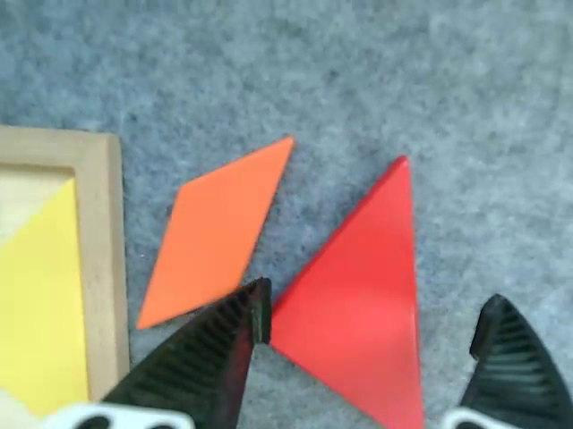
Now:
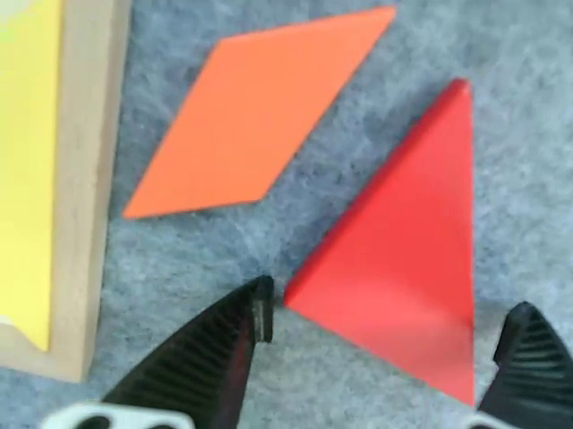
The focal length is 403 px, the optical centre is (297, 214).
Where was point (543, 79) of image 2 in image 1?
[423, 154]
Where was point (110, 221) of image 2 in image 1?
[130, 334]
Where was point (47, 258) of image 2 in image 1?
[84, 374]
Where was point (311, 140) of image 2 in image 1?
[266, 236]
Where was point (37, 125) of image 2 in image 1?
[66, 271]
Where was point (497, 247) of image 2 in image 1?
[443, 288]
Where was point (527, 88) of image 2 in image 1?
[413, 163]
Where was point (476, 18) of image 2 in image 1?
[357, 127]
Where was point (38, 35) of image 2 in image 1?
[60, 210]
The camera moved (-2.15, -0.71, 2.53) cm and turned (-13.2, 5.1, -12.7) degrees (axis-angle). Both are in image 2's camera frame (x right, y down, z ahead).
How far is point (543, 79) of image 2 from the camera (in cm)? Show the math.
Match in image 1: (423, 154)
Lens distortion: small
Corrected for the turn = (423, 154) rotated by (13.2, -5.1, 12.7) degrees = (411, 85)
Disparity in x = 411 - 543 = -132 px
Pixels from centre = 411 - 297 = 114 px
Depth = (focal length × move right - pixels from centre × move ahead) / disparity = (403 × (-2.15) - 114 × 2.53) / (-132) = (-866.45 - 288.42) / (-132) = -1154.87 / (-132) = 8.7 cm
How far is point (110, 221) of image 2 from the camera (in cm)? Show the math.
Match in image 1: (130, 334)
Lens distortion: small
Corrected for the turn = (130, 334) rotated by (13.2, -5.1, 12.7) degrees = (80, 198)
Disparity in x = 80 - 110 = -30 px
Pixels from centre = 80 - 297 = -217 px
Depth = (focal length × move right - pixels from centre × move ahead) / disparity = (403 × (-2.15) - (-217) × 2.53) / (-30) = (-866.45 - (-549.01)) / (-30) = -317.44 / (-30) = 10.6 cm
